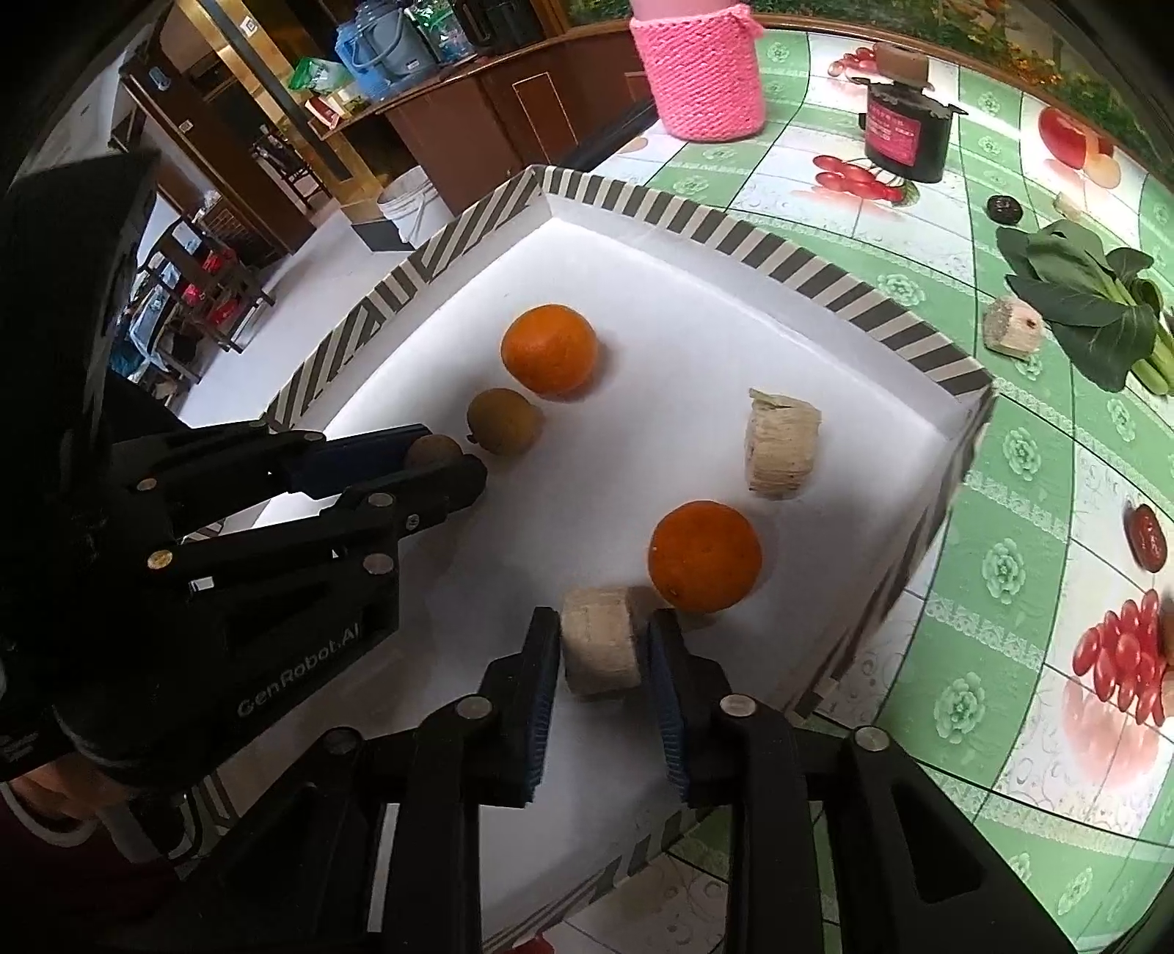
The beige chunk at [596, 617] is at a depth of 11 centimeters.
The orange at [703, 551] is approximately 3 centimeters in width.
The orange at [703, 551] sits 11 centimeters from the camera.
